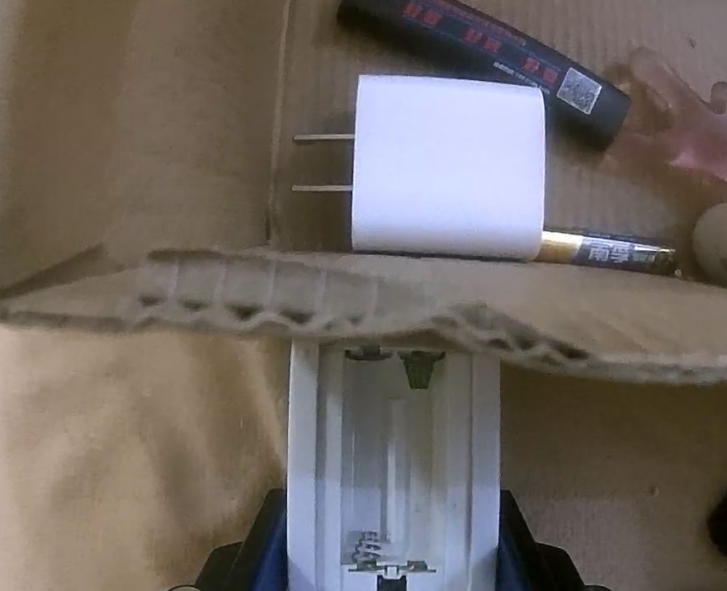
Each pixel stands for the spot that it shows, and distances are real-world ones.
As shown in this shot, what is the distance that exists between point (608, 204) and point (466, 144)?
0.047 m

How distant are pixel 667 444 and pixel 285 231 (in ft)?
0.341

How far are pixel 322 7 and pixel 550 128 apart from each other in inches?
2.56

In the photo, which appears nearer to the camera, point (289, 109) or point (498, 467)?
point (498, 467)

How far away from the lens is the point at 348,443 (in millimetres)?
99

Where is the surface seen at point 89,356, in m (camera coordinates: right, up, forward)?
(-0.070, -0.013, 0.116)

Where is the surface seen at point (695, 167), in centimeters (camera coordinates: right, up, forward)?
(8.7, 3.8, 11.2)

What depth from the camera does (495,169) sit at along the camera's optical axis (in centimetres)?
9.3

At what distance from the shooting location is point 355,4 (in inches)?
4.27

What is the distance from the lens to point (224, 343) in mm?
113

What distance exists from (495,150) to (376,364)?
49mm

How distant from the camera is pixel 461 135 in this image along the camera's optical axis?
0.093m

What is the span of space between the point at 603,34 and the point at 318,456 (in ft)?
0.415

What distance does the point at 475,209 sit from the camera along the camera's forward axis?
0.093m

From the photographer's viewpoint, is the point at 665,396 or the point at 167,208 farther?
the point at 665,396

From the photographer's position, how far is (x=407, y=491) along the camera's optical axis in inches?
3.79

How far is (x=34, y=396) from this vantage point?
4.51 inches

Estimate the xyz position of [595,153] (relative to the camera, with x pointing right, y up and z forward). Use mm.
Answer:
(57, 37, 114)

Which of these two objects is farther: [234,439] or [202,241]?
[234,439]

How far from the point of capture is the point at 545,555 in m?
0.083

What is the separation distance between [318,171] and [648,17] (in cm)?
10.1
